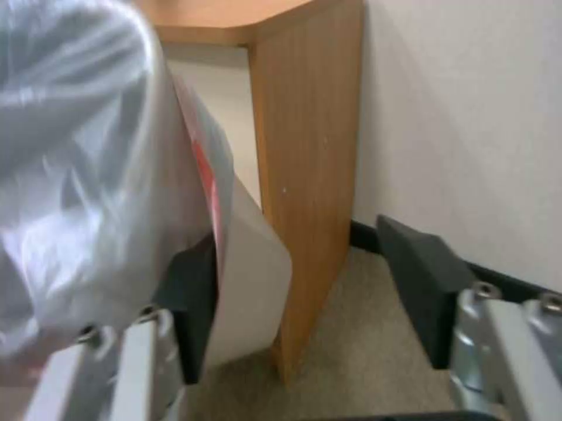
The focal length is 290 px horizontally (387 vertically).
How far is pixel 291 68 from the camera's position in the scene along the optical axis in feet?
1.072

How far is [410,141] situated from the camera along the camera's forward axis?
0.554 meters

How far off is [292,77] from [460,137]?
355mm

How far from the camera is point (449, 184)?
1.796 ft

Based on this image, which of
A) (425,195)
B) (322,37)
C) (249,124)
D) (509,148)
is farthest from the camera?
(425,195)

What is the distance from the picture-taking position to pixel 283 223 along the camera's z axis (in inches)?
15.16

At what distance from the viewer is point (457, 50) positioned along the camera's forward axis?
456 mm

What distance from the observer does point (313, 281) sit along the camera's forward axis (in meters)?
0.537

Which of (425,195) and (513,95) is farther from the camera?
(425,195)

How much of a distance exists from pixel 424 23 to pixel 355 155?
0.225m

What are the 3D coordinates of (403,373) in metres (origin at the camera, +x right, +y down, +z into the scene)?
(0.221, 0.219, 0.504)

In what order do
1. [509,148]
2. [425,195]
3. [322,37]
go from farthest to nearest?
[425,195] > [509,148] > [322,37]

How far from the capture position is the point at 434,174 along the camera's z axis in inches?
21.89

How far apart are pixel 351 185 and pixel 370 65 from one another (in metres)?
0.193

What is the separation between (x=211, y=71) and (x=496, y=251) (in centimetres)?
58.3

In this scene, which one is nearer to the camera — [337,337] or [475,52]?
[475,52]

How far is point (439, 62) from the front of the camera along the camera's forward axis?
1.561ft

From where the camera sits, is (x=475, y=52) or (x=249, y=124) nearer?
(x=249, y=124)

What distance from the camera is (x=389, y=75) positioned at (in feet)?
1.725

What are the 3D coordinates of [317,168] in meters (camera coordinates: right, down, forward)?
(0.057, -0.049, 0.447)

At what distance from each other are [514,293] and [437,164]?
24.9cm

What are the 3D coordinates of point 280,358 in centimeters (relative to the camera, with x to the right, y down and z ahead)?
(-0.1, 19.0, 48.6)

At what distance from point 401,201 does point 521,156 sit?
21.0 cm
